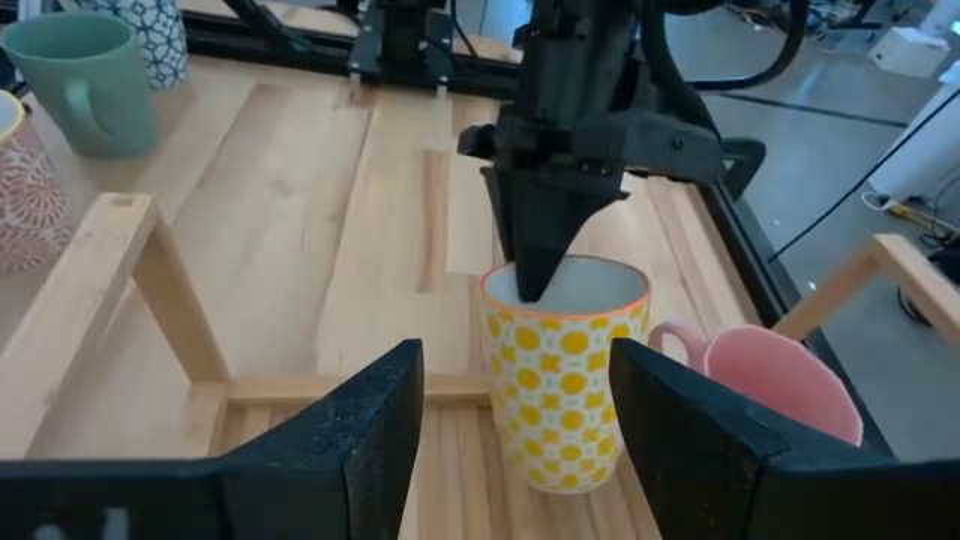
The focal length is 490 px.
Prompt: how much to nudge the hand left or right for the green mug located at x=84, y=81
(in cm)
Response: 31.6 cm to the left

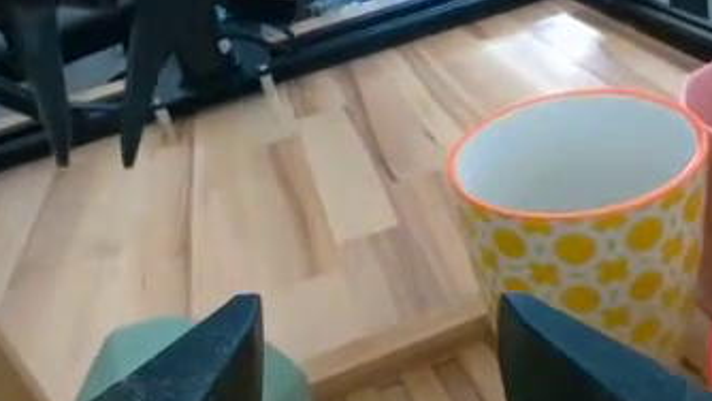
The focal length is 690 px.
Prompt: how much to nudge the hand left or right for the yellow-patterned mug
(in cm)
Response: 8.6 cm to the right

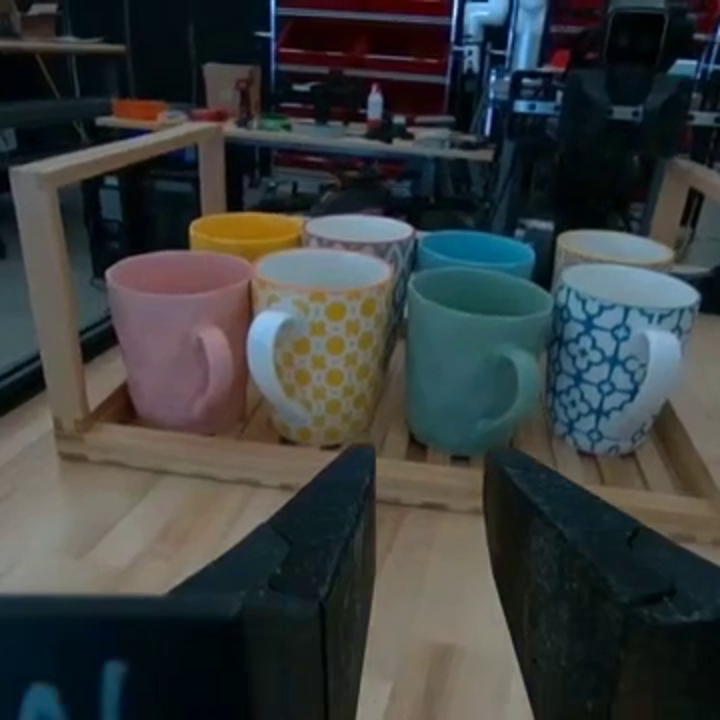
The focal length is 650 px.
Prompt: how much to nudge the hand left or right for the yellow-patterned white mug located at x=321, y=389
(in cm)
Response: 4.6 cm to the left

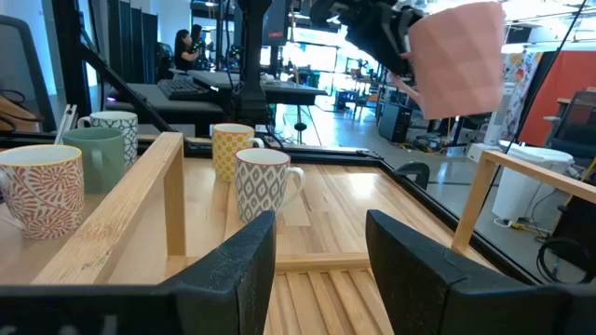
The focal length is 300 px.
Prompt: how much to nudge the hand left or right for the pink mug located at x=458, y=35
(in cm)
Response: 14.7 cm to the right

